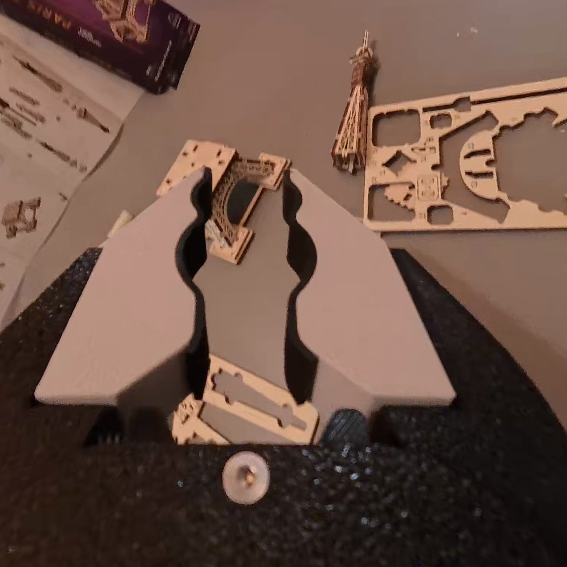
From the surface at (x=195, y=293), how far is the punched-out wooden sheet at pixel (x=535, y=167)?
A) 3.9 inches
B) 8.2 inches
B
Which sits closer to the camera, the surface at (x=282, y=89) or the surface at (x=547, y=17), in this frame?
A) the surface at (x=547, y=17)
B) the surface at (x=282, y=89)
A
Which is nearer to the camera, would you say: the surface at (x=70, y=304) or the surface at (x=442, y=121)?
A) the surface at (x=442, y=121)
B) the surface at (x=70, y=304)
B
Does the surface at (x=195, y=293) appear deeper in the image than the punched-out wooden sheet at pixel (x=535, y=167)?
A) No
B) Yes
A
Is the distance from the camera to the surface at (x=162, y=245) smaller than the distance from the camera to the surface at (x=218, y=57)?
A) Yes
B) No
A
